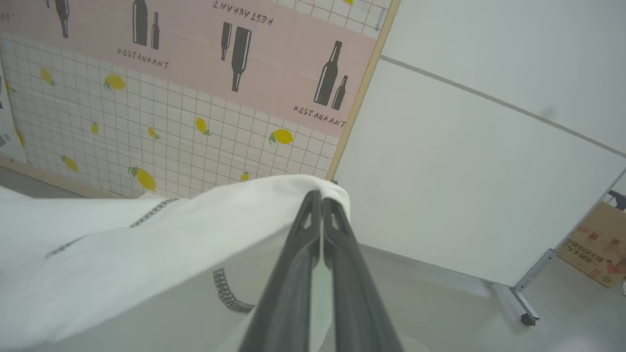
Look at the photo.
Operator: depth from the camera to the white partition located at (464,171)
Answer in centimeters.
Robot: 99.9
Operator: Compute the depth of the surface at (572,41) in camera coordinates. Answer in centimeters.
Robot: 76.9
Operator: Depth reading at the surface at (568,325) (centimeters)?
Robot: 123.1
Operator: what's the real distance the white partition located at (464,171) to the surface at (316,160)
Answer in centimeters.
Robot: 63.7
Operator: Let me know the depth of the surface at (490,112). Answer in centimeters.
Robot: 89.1
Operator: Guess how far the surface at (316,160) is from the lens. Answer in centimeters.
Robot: 84.6
